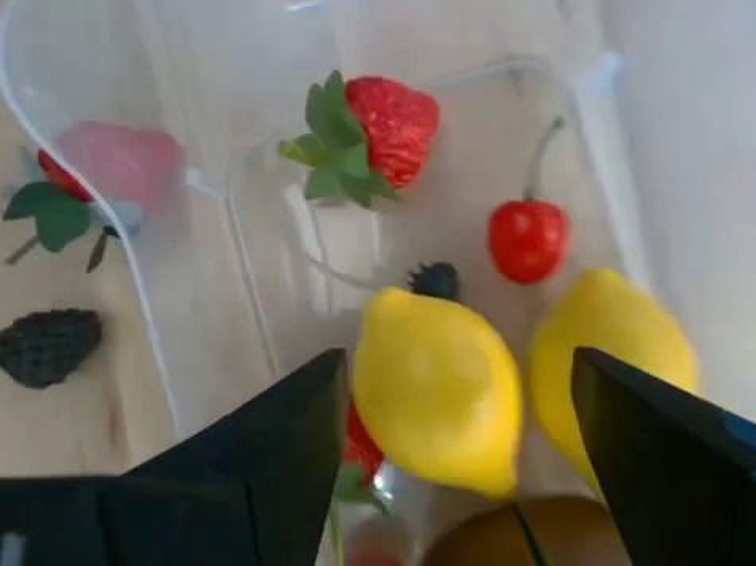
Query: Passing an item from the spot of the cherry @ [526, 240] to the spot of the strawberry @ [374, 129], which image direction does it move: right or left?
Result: Left.
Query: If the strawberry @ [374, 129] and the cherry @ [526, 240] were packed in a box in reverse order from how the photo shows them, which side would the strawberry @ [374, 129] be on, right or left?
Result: Right.
